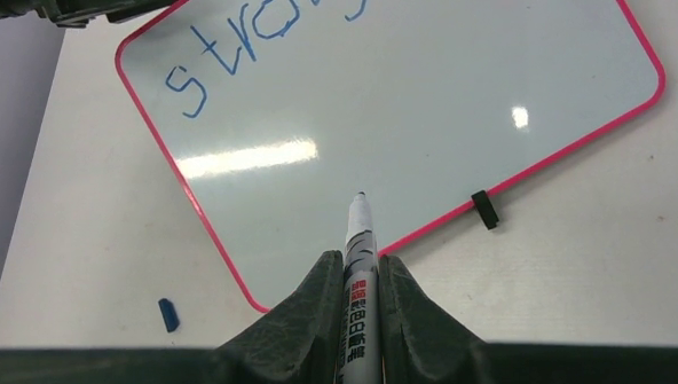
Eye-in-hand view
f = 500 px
1. What is the distance between the camera and the board at pixel (438, 99)? Measure in cm. A rough figure will do. Digits only.
43
2. From the viewpoint of this shot, is the word at pixel (266, 24) under 27 centimetres away? (Y/N)
N
3. please estimate depth for the spot at (64, 68)
Measure in cm. A rough figure will do. Digits only.
89
4. Based on this photo, what's the distance between the board at pixel (438, 99) and the grey marker at pixel (357, 282)? Measure in cm. A rough figure will do. Digits only.
34
